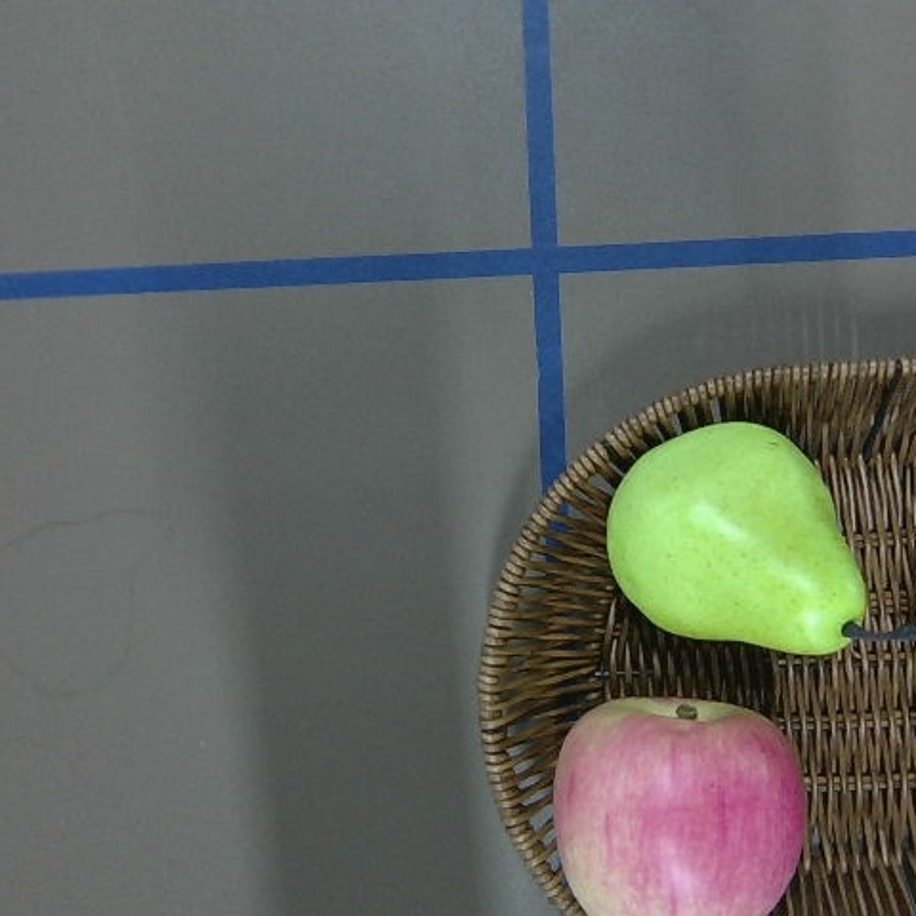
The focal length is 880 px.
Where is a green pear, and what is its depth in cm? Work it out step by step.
Pixel: (729, 548)
Opposite edges: (610, 514), (848, 549)
Apparent size = √((848 − 610)² + (549 − 514)²) = 241 px
Physical size ≈ 7.7 cm
Depth = focal length × physical size ÷ apparent size = 880 × 7.7 ÷ 241 = 28.1 cm
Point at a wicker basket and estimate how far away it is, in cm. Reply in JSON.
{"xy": [899, 434], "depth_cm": 32.0}
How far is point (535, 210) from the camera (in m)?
0.340
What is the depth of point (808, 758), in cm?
32.8
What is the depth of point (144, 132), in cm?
33.9
